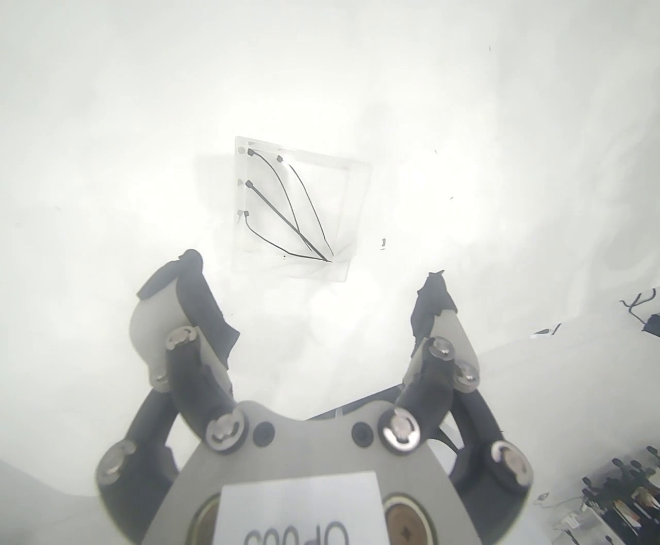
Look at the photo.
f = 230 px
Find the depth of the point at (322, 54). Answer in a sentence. The point at (322, 54) sits 16.9 cm from the camera.
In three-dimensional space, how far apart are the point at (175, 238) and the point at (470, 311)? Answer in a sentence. The actual distance between the point at (175, 238) and the point at (470, 311) is close to 33.5 cm.
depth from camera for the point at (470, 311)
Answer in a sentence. The distance between the camera and the point at (470, 311) comes out to 28.6 cm.
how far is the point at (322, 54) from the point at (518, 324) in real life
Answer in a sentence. From the point at (518, 324) to the point at (322, 54) it is 37.9 cm.
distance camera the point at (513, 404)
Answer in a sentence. The depth of the point at (513, 404) is 158.8 cm.
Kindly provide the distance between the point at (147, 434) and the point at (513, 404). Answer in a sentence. In the real scene, the point at (147, 434) and the point at (513, 404) are separated by 224.3 cm, point to point.
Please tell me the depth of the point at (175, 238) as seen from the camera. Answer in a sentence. Along the camera's viewing axis, the point at (175, 238) is 19.9 cm out.
